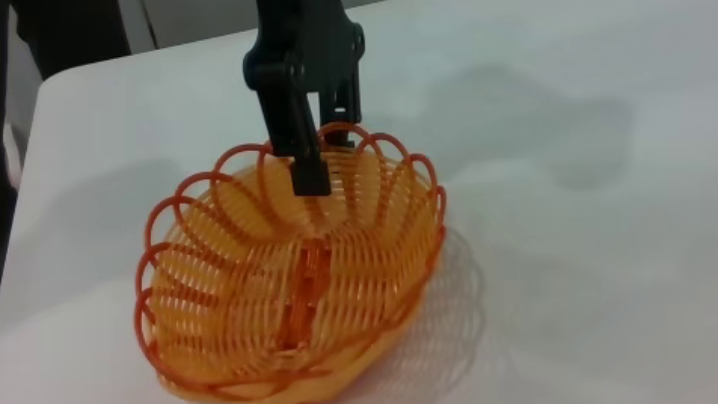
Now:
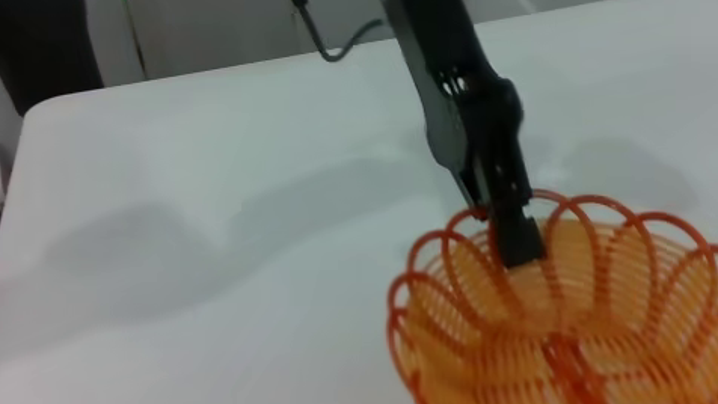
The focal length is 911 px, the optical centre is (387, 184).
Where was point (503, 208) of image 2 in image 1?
moved
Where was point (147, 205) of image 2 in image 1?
[163, 165]
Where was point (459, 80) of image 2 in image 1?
moved
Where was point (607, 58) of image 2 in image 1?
[628, 0]
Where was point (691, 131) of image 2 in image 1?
out of view
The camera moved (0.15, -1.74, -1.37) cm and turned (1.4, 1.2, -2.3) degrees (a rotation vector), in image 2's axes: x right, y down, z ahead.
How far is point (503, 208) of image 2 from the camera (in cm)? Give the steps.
Same point in image 1: it moved, so can't triangulate
Estimated depth ≈ 39.9 cm
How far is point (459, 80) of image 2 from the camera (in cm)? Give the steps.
Same point in image 1: it moved, so can't triangulate
Estimated depth ≈ 38.2 cm
